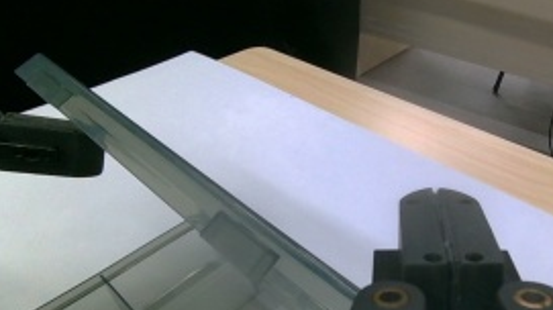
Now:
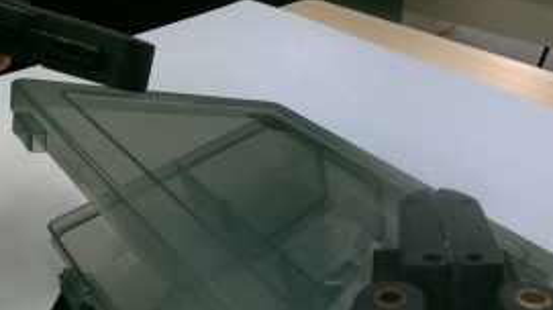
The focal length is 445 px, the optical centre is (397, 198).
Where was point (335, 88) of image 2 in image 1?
[275, 160]
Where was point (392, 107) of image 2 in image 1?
[329, 181]
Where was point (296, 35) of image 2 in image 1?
[240, 96]
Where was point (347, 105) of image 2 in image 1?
[285, 179]
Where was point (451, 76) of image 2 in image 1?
[389, 145]
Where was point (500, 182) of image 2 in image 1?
hidden
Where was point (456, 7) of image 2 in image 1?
[413, 31]
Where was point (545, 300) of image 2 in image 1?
on the gripper
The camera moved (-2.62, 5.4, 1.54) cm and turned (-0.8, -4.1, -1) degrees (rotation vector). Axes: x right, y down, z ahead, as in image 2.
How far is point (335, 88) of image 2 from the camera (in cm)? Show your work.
In image 1: (275, 160)
Lens distortion: small
With the camera's turn undone = (275, 160) rotated by (0.8, 4.1, 1) degrees = (309, 153)
Shift in y = 153 − 88 = 65 px
Pixels from centre = 153 − 198 = -45 px
Depth = (focal length × move down − pixels from centre × move ahead) ÷ shift = (445 × 5.4 − (-45) × 1.54) ÷ 65 = (2403 − (-69.3)) ÷ 65 = 2472.3 ÷ 65 = 38.0 cm
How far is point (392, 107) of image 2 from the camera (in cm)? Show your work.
In image 1: (329, 181)
Lens distortion: small
With the camera's turn undone = (329, 181) rotated by (0.8, 4.1, 1) degrees = (362, 174)
Shift in y = 174 − 107 = 67 px
Pixels from centre = 174 − 198 = -24 px
Depth = (focal length × move down − pixels from centre × move ahead) ÷ shift = (445 × 5.4 − (-24) × 1.54) ÷ 67 = (2403 − (-36.96)) ÷ 67 = 2439.96 ÷ 67 = 36.4 cm
